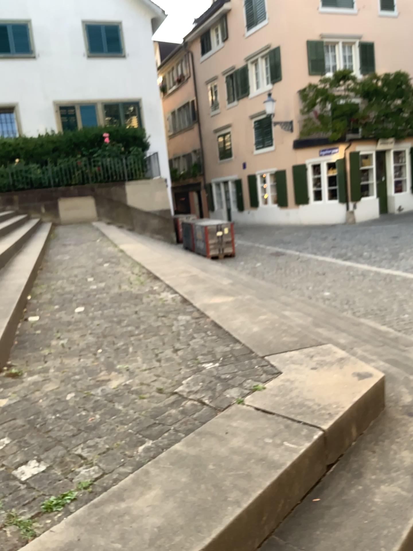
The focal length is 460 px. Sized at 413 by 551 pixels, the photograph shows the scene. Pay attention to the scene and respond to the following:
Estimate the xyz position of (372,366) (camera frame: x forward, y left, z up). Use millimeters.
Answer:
(1863, -671, -388)

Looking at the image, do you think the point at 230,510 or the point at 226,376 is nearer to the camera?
the point at 230,510

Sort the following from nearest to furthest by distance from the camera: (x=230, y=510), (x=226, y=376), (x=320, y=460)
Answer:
(x=230, y=510) < (x=320, y=460) < (x=226, y=376)

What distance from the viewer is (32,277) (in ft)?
12.9

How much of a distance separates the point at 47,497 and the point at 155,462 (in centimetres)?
30

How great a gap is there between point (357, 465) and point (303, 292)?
124 inches

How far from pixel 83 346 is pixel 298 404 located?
1250 millimetres

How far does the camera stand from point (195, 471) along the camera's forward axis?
1277mm

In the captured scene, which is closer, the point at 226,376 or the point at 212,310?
the point at 226,376

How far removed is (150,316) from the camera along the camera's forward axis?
2.83 m

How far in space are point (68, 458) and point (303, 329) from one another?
1.31m

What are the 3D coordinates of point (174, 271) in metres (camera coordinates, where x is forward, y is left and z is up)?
(4.04, 0.27, -0.02)

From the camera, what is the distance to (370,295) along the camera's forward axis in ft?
15.5

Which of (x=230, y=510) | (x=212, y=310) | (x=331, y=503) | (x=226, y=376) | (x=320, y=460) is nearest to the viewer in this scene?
(x=230, y=510)

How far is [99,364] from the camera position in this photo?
84.1 inches

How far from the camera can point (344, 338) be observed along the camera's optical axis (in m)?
2.44

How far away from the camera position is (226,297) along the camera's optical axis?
305cm

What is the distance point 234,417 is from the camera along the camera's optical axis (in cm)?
153

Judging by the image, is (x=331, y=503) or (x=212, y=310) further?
(x=212, y=310)

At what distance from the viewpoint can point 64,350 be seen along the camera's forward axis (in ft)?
7.69

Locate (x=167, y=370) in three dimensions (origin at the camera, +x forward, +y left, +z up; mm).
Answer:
(1988, 162, -433)

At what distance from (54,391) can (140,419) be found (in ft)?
1.59

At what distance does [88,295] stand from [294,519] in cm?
252
